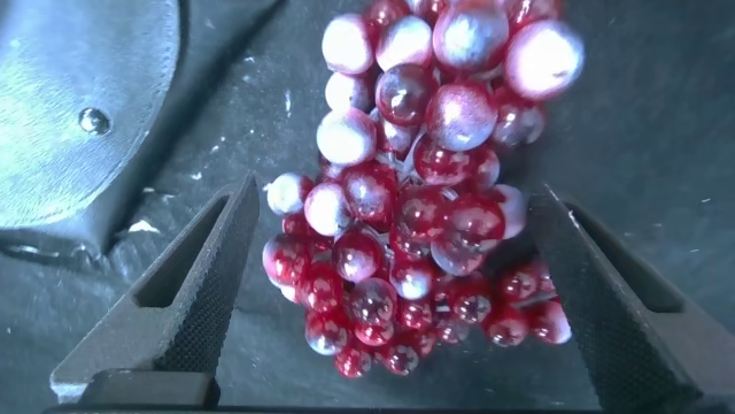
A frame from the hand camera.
What's the range from the camera to point 639,211? No need to be exact. Tell me briefly.
Answer:
Roughly 16 cm from the viewpoint.
Compute the depth of point 467,236 in camera coordinates. No need to be exact. Tell me briefly.
Answer:
Roughly 11 cm.
Report the depth value at point 541,53. No need to be exact. Tell me briefly.
Answer:
9 cm from the camera.
Compute the depth of point 481,208 in camera coordinates. No need to be exact. Answer in a sentence.
Answer:
It's 11 cm away.
What is the depth value of point 495,169? No need to be exact. Tell me briefly.
Answer:
12 cm.
